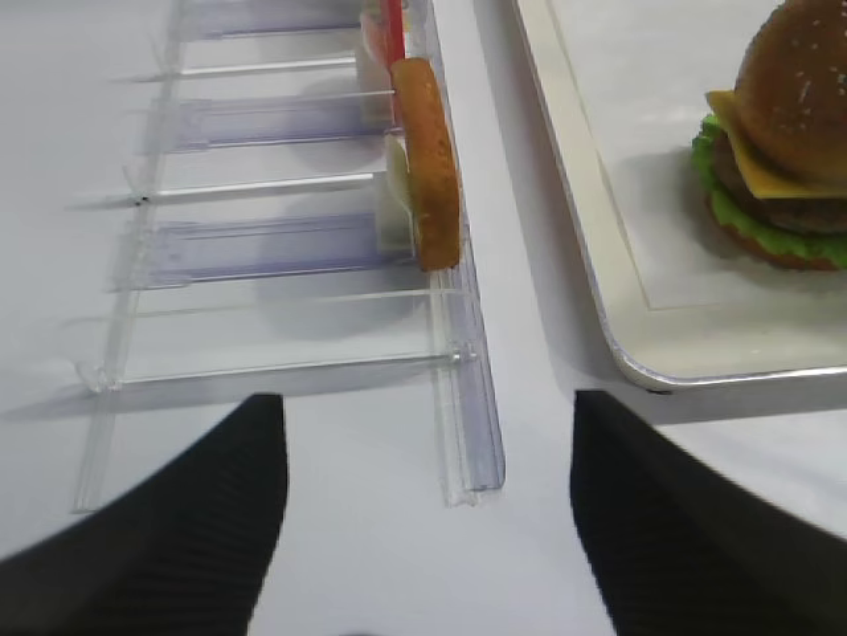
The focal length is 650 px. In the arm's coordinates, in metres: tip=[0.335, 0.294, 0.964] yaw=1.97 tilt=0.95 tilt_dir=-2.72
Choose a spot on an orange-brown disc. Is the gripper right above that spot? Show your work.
Orange-brown disc: pixel (426, 167)
Where the gripper would land: (439, 592)
Offset right in the picture ≈ -0.001 m
Offset up in the picture ≈ 0.152 m
Picture right, in the arm's axes = (cos(yaw), sin(yaw)) = (cos(1.97), sin(1.97)) = (-0.389, 0.921)
Picture up, in the arm's axes = (-sin(yaw), cos(yaw)) = (-0.921, -0.389)
Move = offset right × picture right + offset up × picture up = -0.001 × (-0.389, 0.921) + 0.152 × (-0.921, -0.389) = (-0.140, -0.060) m
New position = tip + move = (0.335, 0.294) + (-0.140, -0.060) = (0.195, 0.234) m
Length of the move = √((-0.140)² + (-0.060)²) = 0.152 m
Lined up (within 0.02 m)? 0.152 ≥ 0.02, so no
